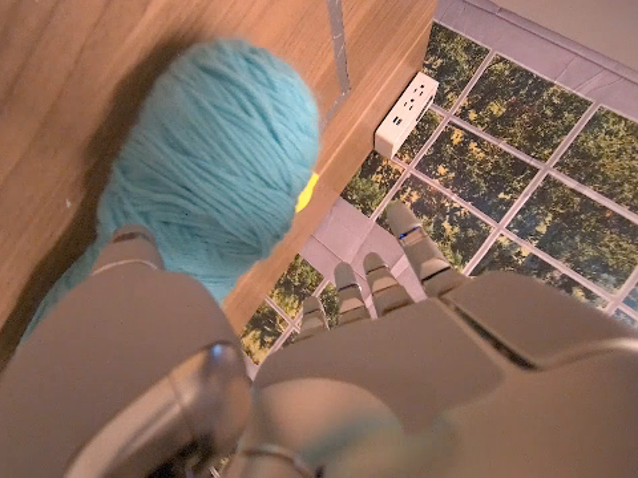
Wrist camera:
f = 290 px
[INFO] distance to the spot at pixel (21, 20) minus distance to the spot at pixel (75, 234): -0.07 m
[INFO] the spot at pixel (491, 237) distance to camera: 0.57 m
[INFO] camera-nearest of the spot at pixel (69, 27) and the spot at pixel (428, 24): the spot at pixel (69, 27)
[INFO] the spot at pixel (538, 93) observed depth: 0.60 m
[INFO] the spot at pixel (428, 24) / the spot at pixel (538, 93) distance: 0.28 m
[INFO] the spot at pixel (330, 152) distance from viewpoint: 0.45 m
